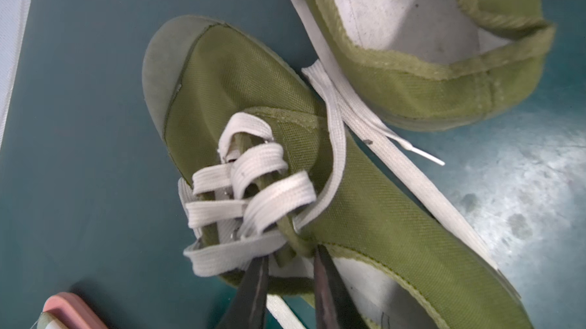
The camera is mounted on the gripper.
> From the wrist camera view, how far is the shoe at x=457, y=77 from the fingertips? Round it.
4 inches.
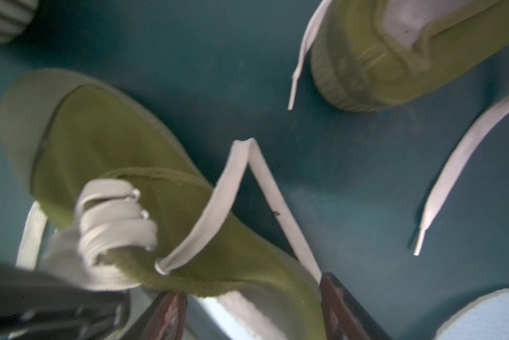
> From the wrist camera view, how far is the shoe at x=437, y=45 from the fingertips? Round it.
6 inches.
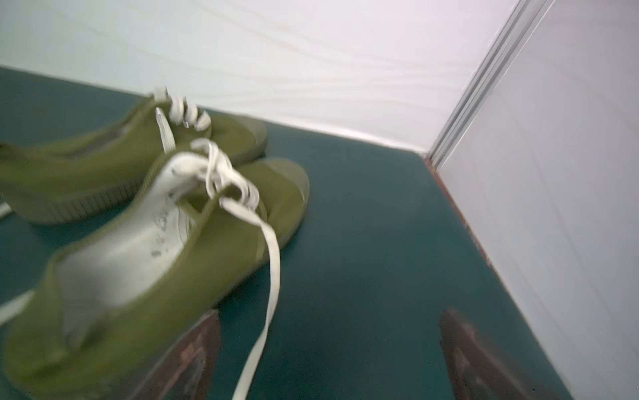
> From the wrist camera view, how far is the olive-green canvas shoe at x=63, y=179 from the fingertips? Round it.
11 inches.
